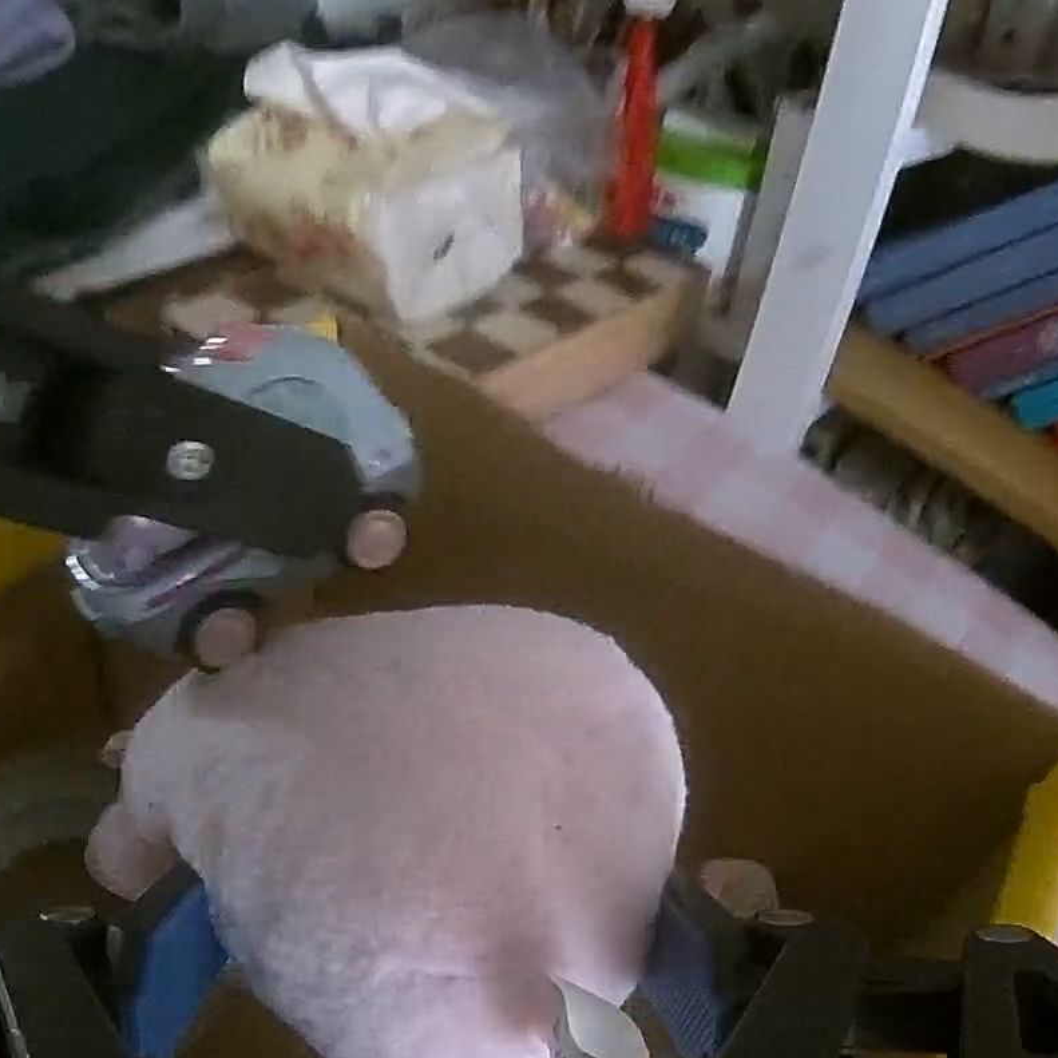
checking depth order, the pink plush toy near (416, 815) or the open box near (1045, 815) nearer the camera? The pink plush toy.
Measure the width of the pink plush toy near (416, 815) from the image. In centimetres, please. 6.5 centimetres.
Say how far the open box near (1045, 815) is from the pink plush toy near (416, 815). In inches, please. 6.5 inches.
